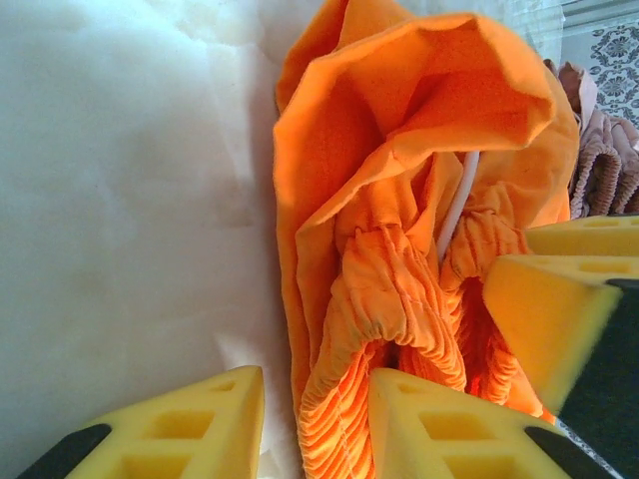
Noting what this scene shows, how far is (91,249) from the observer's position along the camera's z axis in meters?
0.068

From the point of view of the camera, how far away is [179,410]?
7.1 centimetres

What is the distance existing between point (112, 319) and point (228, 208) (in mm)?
35

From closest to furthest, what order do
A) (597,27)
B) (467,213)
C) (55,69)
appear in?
(55,69) < (467,213) < (597,27)

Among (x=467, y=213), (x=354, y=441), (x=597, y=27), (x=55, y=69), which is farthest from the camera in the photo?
(x=597, y=27)

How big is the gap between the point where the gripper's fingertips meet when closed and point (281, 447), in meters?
0.034

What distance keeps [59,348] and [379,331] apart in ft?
0.201

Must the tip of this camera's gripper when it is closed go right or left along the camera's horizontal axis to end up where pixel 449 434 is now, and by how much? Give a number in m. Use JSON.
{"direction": "right", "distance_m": 0.025}

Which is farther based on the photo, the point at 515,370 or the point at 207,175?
the point at 515,370

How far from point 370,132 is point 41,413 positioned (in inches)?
3.72

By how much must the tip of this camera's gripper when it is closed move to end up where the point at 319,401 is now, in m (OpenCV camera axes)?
(0.001, 0.004, 0.001)

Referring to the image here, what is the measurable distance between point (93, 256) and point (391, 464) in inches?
2.56

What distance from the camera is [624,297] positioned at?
3.10 inches

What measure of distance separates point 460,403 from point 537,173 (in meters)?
0.123

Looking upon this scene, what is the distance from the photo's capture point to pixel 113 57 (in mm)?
69

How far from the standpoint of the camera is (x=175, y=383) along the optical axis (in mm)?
84

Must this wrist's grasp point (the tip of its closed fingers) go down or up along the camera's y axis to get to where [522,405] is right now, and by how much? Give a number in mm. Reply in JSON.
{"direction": "down", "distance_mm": 24}

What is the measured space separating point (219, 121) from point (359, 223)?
44 mm

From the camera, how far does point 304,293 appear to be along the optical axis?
102 mm

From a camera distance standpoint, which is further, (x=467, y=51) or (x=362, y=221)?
(x=362, y=221)

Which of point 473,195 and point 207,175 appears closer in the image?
point 207,175

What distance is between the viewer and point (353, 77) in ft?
0.301

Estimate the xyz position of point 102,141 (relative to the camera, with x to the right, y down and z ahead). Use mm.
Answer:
(-37, -18, 69)

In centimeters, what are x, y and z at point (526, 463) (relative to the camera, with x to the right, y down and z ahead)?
(3.0, 3.1, 5.5)

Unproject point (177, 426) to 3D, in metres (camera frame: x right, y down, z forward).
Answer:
(-0.025, 0.034, 0.072)

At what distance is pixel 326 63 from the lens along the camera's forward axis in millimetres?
85

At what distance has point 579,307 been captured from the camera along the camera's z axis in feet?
0.279
